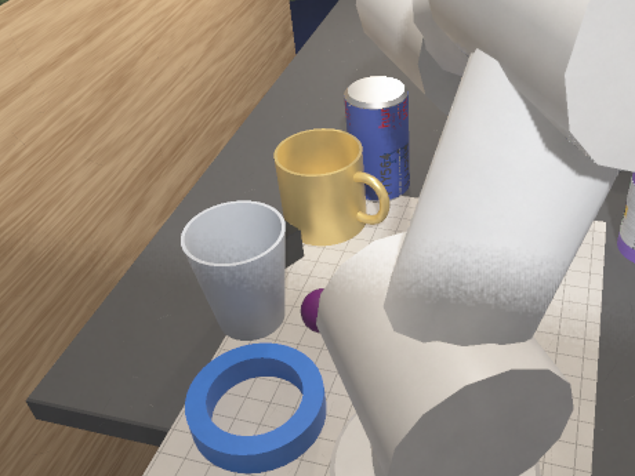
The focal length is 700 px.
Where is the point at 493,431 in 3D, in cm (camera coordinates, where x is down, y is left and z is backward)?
(10.1, -9.2, -35.9)

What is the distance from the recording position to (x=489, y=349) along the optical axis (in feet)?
1.12

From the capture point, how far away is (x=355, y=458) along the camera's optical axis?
18.95 inches

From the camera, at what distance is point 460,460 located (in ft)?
1.20

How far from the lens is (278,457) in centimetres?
51.4

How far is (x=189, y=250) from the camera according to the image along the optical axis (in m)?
0.59

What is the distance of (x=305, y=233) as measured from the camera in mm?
715

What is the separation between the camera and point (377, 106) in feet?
2.27

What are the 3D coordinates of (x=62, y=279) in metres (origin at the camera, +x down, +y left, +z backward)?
(0.053, 0.320, -0.903)

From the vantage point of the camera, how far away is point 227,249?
0.64m

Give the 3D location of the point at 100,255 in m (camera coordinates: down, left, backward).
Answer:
(0.025, 0.295, -0.971)

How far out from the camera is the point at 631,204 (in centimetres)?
63.2
